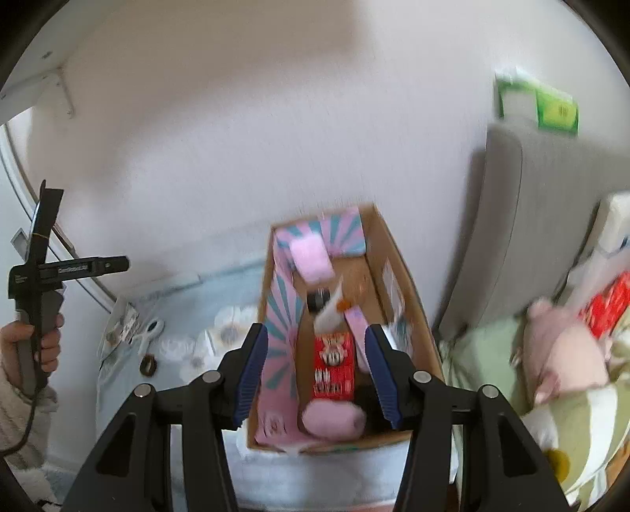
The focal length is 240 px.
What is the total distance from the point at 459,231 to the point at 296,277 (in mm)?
389

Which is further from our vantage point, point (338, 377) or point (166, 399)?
point (338, 377)

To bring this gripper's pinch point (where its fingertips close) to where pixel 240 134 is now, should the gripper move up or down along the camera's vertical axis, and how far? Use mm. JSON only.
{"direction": "up", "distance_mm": 219}

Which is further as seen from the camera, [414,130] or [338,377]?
[414,130]

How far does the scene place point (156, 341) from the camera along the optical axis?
38.7 centimetres

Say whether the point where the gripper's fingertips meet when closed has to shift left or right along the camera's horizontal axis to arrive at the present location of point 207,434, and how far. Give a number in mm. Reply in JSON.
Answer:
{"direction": "left", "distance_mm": 30}

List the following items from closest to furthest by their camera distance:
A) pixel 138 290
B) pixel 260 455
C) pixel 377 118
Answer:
pixel 260 455, pixel 377 118, pixel 138 290

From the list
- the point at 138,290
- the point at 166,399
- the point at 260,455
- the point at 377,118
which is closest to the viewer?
the point at 166,399

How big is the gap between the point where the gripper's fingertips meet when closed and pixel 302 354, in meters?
0.20

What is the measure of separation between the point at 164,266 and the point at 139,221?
0.390ft

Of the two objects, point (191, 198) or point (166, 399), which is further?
point (191, 198)

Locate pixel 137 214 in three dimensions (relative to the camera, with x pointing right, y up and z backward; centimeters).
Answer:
(-33.6, 9.7, -36.3)

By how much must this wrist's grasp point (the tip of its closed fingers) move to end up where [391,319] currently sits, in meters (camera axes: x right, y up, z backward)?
(0.095, -0.031, -0.159)

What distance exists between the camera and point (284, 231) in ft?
1.21

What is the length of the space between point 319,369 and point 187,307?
0.31 meters

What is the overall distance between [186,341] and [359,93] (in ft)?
1.64

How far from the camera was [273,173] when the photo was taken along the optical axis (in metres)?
0.34

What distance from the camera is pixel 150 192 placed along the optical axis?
338 mm

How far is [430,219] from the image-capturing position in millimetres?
462

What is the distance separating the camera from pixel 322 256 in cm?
37.9

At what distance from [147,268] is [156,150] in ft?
0.90

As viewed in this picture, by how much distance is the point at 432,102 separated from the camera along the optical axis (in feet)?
0.98

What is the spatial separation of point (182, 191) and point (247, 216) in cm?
12.2

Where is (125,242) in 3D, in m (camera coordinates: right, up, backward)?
(-0.395, 0.050, -0.392)

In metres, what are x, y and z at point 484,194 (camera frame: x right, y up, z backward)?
(0.315, 0.131, -0.353)

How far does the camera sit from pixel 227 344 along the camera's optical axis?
0.36 meters

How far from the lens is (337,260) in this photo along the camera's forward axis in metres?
0.41
